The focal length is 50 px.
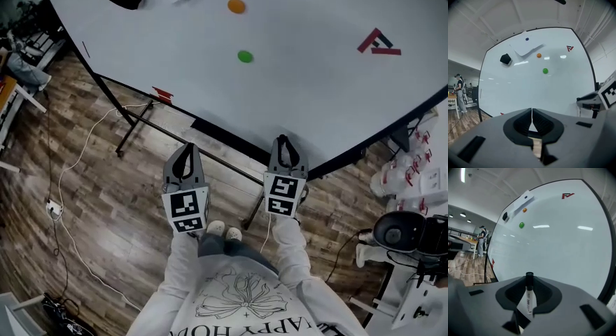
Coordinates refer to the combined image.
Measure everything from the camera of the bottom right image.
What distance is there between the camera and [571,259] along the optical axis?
101 millimetres

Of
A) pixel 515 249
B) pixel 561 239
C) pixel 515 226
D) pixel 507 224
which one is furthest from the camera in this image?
pixel 507 224

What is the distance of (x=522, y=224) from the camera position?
21.9 cm

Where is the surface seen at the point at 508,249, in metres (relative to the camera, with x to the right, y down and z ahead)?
(-0.129, -0.016, 0.260)

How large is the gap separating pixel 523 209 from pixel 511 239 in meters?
0.20

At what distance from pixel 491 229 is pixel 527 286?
5.32 m

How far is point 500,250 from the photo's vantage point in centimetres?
33.6

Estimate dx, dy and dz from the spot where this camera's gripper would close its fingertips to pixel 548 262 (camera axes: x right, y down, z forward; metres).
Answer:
(0.059, -0.024, 0.025)

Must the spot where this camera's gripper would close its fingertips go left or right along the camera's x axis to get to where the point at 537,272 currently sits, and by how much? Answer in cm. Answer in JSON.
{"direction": "right", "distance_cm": 2.8}

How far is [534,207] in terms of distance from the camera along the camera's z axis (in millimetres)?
209

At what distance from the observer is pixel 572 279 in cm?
9.0

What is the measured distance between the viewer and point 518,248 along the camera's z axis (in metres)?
0.21

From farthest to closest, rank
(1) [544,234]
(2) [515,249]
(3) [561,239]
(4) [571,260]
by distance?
(2) [515,249] → (1) [544,234] → (3) [561,239] → (4) [571,260]

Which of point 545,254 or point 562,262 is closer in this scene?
point 562,262

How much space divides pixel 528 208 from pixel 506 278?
410 mm

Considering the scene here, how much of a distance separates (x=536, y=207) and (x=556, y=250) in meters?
0.24

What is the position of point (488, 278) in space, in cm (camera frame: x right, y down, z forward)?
(-125.6, 79.2, 105.7)

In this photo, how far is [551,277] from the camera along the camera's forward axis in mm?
119

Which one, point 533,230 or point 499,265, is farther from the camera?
point 499,265

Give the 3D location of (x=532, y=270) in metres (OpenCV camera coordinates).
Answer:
(0.002, 0.059, 0.154)

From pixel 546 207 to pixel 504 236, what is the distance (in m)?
0.33

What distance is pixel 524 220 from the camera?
8.91 inches

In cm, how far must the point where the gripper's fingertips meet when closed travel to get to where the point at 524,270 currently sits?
6.8

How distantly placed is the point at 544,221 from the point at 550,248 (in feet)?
0.34

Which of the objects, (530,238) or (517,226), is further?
(517,226)

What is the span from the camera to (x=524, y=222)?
22.4cm

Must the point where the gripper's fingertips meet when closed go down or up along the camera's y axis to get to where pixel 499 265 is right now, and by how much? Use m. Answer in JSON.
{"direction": "down", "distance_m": 0.044}
